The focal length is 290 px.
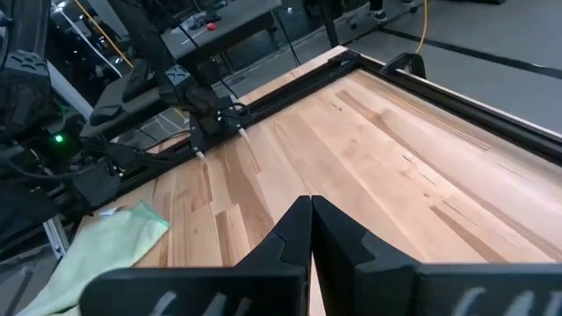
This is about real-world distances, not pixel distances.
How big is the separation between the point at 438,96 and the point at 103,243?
0.616 m

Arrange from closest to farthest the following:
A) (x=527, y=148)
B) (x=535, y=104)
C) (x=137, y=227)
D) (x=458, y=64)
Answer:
1. (x=527, y=148)
2. (x=137, y=227)
3. (x=535, y=104)
4. (x=458, y=64)

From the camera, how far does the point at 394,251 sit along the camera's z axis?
0.064 meters

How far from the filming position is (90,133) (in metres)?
0.861

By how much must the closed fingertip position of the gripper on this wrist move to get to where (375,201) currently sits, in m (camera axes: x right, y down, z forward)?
(0.109, 0.037, 0.267)

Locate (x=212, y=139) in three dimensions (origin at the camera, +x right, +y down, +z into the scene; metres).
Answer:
(-0.163, -0.045, 0.640)

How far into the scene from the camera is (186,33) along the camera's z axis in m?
1.026

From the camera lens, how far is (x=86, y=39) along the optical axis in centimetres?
277.6

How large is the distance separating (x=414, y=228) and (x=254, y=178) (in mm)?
276

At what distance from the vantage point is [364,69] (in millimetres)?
655

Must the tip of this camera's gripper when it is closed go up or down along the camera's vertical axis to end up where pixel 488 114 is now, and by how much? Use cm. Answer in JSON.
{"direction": "up", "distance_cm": 8.3}

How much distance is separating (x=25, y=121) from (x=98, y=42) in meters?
3.096

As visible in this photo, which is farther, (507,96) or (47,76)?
(507,96)

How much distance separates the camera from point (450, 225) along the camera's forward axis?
1.032 feet

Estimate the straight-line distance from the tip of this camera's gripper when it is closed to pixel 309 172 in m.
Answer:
0.358

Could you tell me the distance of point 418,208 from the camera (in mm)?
345

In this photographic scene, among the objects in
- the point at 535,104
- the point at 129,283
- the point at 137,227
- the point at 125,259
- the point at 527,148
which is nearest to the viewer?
the point at 129,283

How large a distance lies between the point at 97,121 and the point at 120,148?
17.61 inches

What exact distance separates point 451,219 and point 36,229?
814 millimetres

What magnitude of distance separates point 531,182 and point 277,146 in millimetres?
381

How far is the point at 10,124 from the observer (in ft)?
1.199

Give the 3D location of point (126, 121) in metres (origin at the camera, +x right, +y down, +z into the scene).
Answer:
(-0.491, -0.117, 0.875)

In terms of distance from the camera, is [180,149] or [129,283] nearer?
[129,283]

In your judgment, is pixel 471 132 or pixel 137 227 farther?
pixel 137 227

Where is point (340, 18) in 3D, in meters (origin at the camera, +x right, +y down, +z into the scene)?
(0.653, -1.671, 3.371)

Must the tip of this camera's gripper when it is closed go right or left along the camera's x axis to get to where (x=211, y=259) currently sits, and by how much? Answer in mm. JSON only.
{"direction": "left", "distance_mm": 117}

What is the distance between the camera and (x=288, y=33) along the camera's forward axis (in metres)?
3.356
